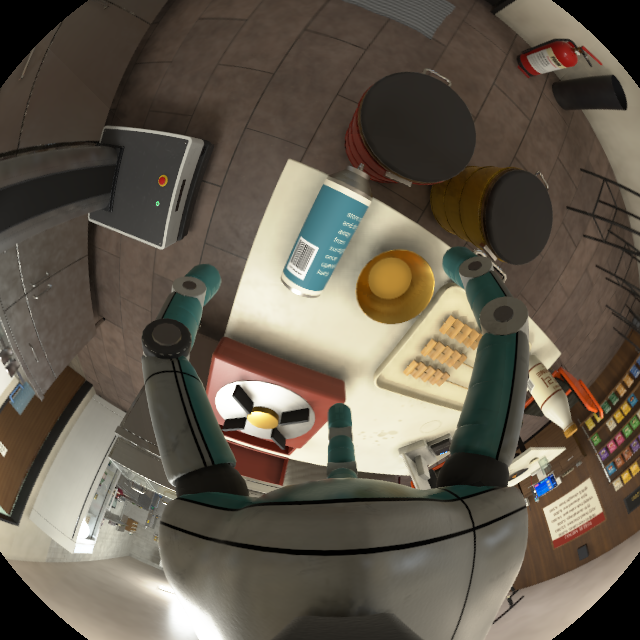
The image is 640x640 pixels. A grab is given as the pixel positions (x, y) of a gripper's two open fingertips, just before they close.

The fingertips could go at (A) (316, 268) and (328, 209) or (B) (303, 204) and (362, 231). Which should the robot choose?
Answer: B

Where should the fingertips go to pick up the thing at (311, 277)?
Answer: [[297, 217], [355, 244]]

